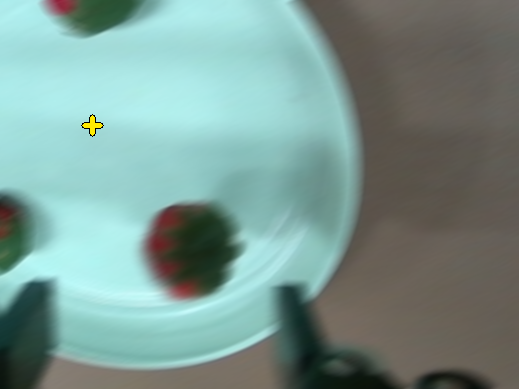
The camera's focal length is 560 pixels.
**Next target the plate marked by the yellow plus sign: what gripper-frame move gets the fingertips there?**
Left by 0.032 m; up by 0.053 m; forward by 0.065 m

